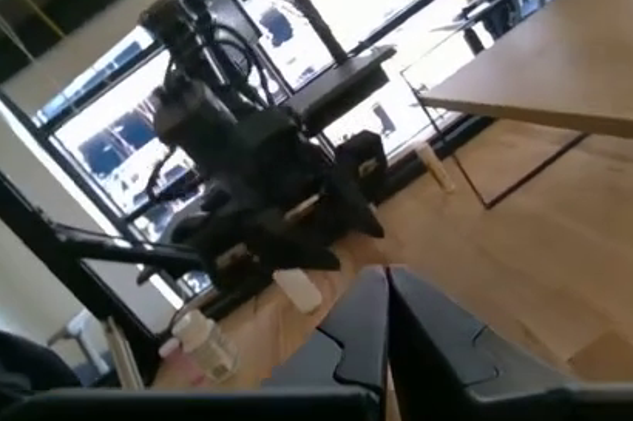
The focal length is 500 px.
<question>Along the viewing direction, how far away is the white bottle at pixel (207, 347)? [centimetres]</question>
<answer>57.8 centimetres</answer>
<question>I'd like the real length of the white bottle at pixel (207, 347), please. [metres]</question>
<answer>0.087 metres</answer>
